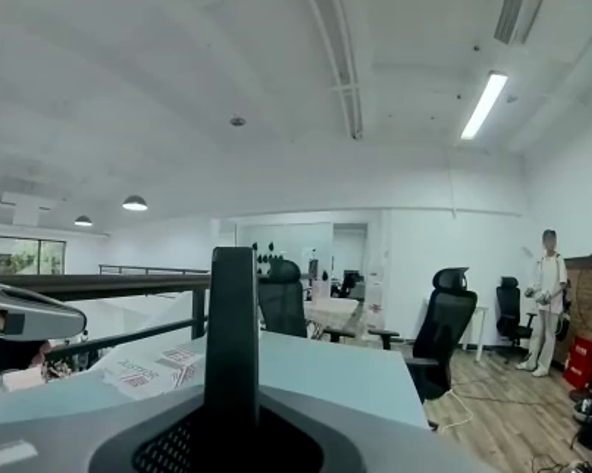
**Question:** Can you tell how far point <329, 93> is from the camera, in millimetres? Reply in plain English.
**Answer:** Point <329, 93> lies at roughly 3153 mm from the camera.

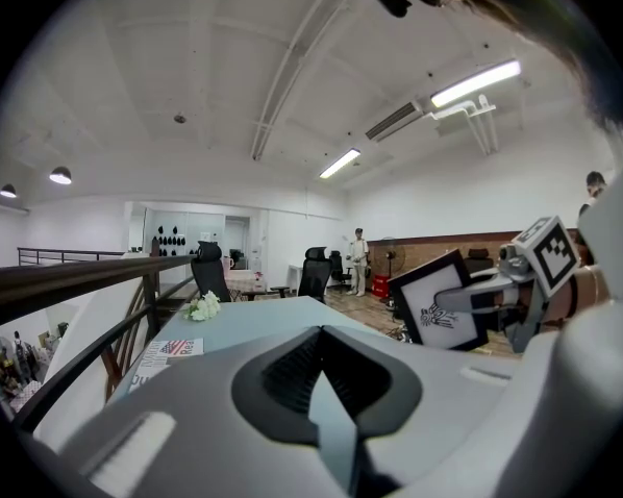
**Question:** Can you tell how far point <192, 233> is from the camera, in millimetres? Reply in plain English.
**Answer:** Point <192, 233> lies at roughly 4339 mm from the camera.

